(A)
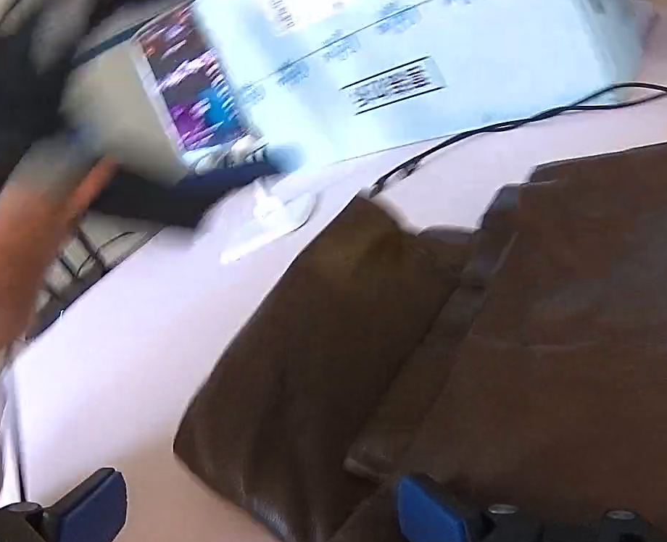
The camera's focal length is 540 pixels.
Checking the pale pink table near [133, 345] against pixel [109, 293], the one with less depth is the pale pink table near [133, 345].
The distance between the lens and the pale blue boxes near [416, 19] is 0.475 m.
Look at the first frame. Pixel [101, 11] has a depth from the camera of 0.177 m.
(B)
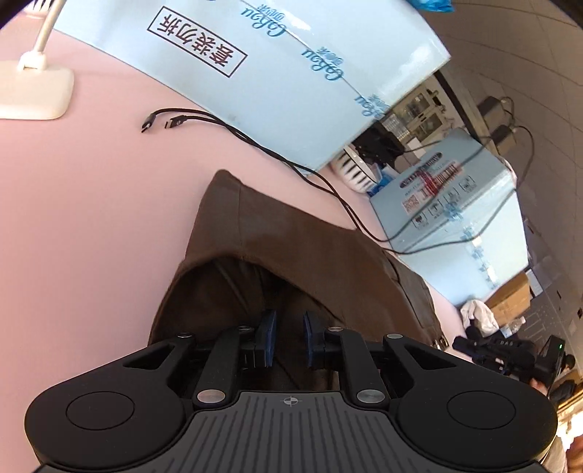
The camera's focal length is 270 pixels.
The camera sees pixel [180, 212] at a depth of 0.169 m.
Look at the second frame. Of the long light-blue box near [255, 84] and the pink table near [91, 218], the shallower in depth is the pink table.
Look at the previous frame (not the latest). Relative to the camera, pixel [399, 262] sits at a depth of 0.254 m.
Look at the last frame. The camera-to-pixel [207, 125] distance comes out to 0.265 m.
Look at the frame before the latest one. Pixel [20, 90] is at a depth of 0.193 m.
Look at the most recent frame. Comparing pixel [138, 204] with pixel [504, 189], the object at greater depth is pixel [504, 189].
